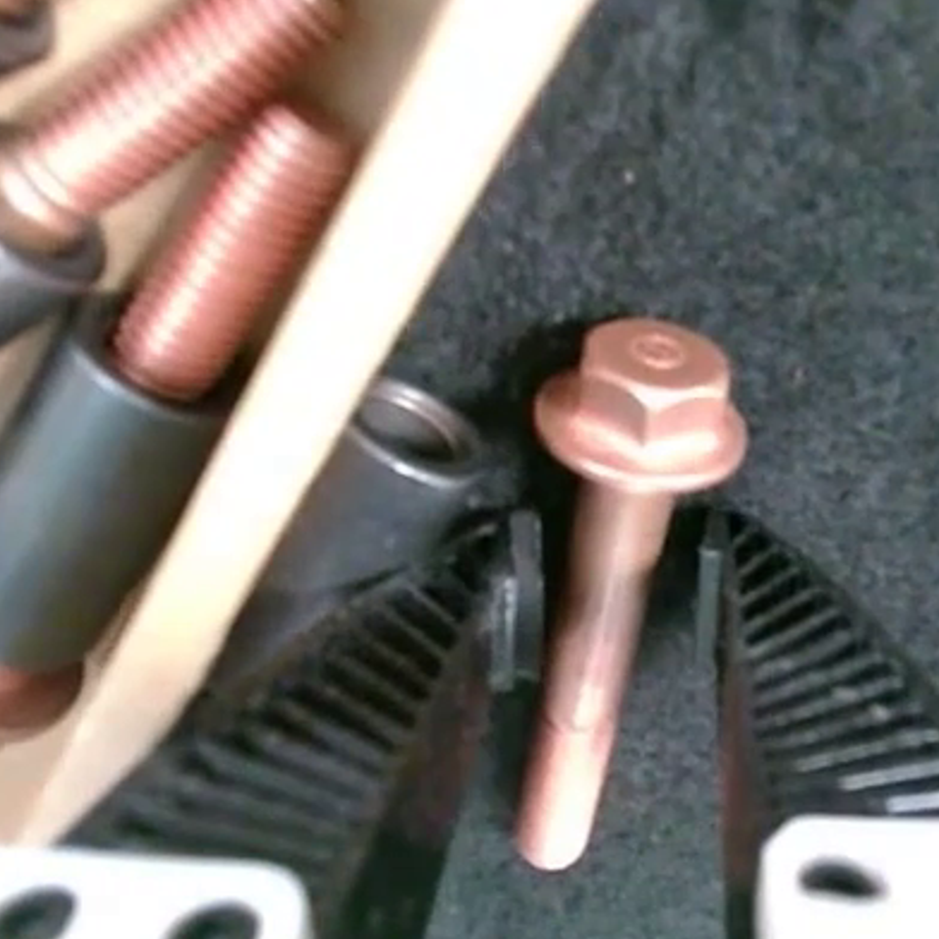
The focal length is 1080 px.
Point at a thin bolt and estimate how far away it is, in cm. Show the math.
Pixel: (252, 228)
Opposite edges: (141, 385), (324, 121)
Apparent size = sqrt((324 - 141)^2 + (385 - 121)^2) = 321 px
Real size ≈ 3.3 cm
Depth = focal length * real size / apparent size = 1080 * 3.3 / 321 = 11.1 cm
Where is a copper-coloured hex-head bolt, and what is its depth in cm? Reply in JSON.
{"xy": [643, 420], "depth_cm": 11.5}
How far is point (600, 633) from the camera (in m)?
0.133
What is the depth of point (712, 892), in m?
0.173
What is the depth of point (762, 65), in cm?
11.6
